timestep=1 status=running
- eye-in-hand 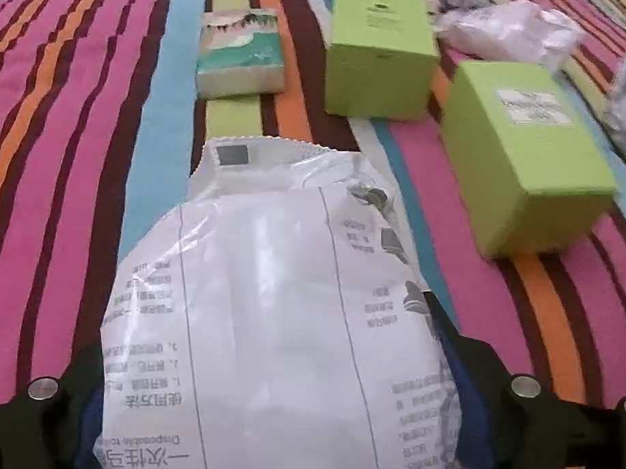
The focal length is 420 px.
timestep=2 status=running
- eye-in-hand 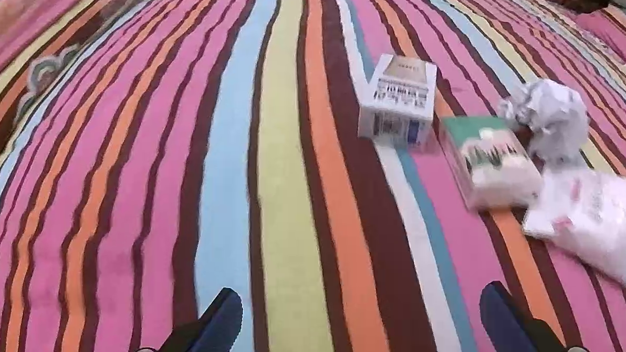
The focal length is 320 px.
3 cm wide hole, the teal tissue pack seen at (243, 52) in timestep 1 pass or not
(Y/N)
N
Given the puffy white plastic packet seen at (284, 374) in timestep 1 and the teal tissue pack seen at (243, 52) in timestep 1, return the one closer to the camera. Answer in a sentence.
Between the puffy white plastic packet seen at (284, 374) in timestep 1 and the teal tissue pack seen at (243, 52) in timestep 1, the one closer to the camera is the puffy white plastic packet.
